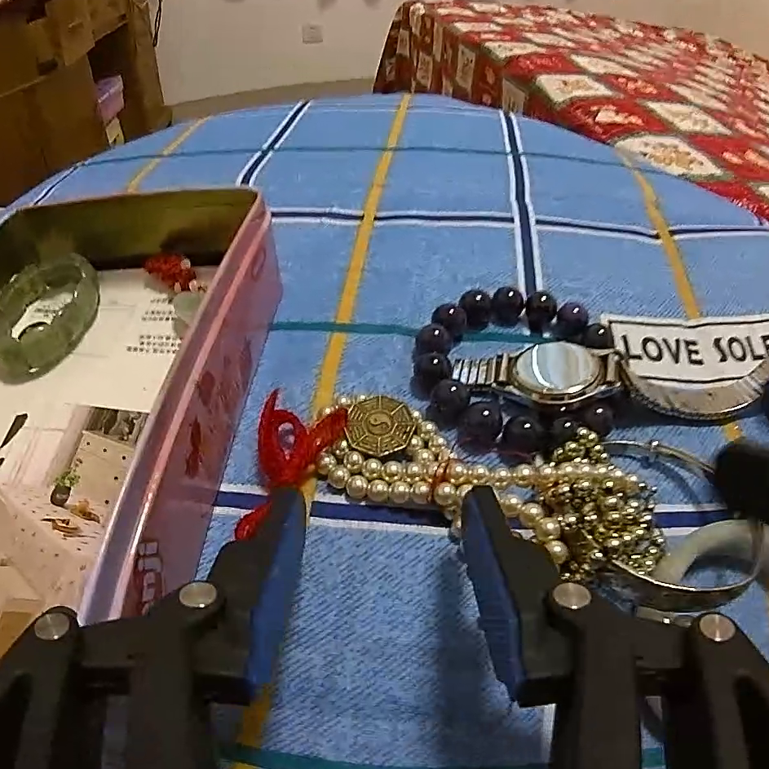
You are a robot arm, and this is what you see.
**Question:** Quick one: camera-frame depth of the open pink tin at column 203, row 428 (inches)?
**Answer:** Approximately 5.5 inches.

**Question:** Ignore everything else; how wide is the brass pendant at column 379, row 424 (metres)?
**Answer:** Approximately 0.022 metres.

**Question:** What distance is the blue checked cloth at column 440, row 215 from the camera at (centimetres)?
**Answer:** Approximately 24.9 centimetres.

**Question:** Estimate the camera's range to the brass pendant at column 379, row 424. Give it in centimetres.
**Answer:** Approximately 16.3 centimetres.

